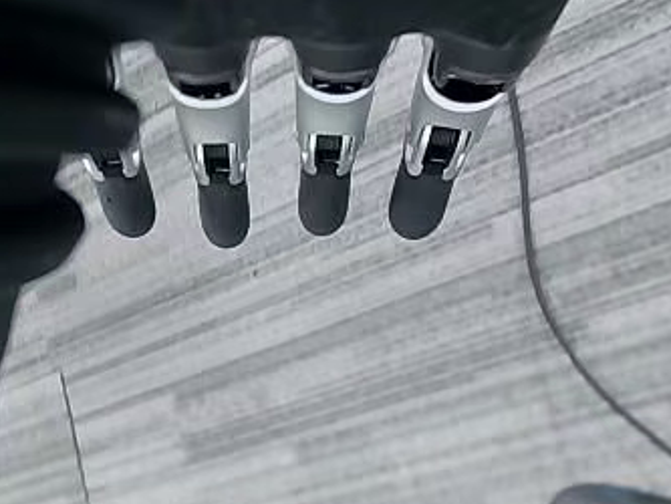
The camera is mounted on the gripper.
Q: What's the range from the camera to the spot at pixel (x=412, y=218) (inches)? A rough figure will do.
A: Close to 7 inches.
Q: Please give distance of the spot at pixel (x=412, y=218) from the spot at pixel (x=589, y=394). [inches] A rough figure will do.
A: Around 18 inches, point to point.
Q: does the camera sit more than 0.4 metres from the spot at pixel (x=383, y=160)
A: Yes
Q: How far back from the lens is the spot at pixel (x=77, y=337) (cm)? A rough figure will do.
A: Around 74 centimetres.
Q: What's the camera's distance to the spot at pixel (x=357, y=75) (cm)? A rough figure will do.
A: About 13 centimetres.
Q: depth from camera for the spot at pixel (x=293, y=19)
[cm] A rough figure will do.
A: Estimated at 8 centimetres.
